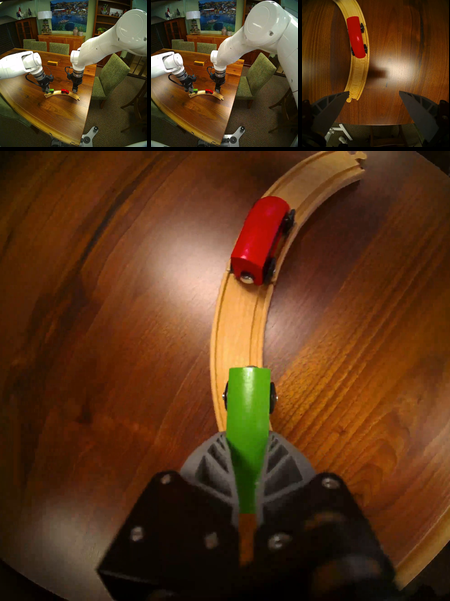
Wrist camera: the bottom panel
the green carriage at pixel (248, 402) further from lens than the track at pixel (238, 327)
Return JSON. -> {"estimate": false}
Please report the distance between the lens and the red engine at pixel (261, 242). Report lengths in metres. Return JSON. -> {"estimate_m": 0.128}
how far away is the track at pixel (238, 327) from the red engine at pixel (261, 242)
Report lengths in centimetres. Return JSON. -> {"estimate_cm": 6.0}
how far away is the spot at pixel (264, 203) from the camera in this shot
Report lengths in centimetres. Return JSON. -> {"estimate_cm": 13.1}
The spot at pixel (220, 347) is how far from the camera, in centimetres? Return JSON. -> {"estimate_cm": 16.9}
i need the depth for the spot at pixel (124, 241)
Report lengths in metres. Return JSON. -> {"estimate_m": 0.190}
